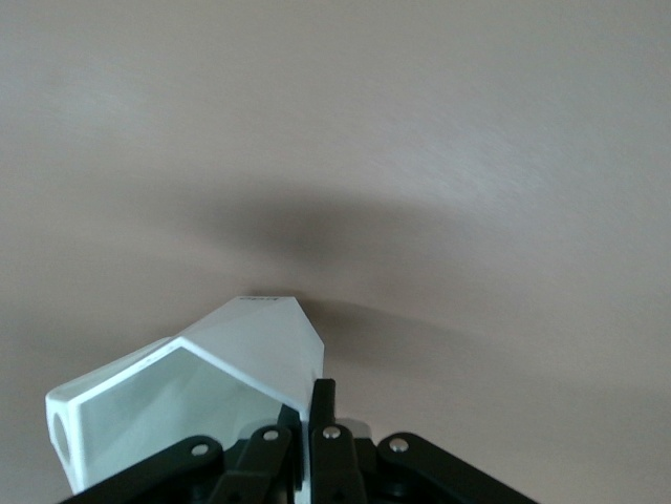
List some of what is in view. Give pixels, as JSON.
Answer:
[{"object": "cup", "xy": [225, 378]}]

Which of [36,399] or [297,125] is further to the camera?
[36,399]

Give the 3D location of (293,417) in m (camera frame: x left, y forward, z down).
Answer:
(0.015, 0.131, 0.053)

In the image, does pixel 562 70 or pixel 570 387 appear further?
pixel 570 387

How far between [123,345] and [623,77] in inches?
12.44

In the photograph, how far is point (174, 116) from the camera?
0.229 meters

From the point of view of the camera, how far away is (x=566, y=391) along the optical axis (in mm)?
221

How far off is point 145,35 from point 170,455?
0.220 metres

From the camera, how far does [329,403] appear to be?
0.456 feet

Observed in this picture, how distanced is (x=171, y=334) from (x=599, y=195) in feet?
0.830

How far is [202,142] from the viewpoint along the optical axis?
22.9cm

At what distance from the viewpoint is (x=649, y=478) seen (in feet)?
0.726

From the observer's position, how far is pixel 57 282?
25.6cm

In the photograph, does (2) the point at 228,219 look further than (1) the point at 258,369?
Yes

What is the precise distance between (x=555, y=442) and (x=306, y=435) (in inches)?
6.76

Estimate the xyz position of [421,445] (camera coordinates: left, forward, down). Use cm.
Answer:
(-2.3, 10.9, 5.2)

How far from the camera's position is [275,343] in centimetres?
16.5

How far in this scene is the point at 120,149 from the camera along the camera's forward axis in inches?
9.32
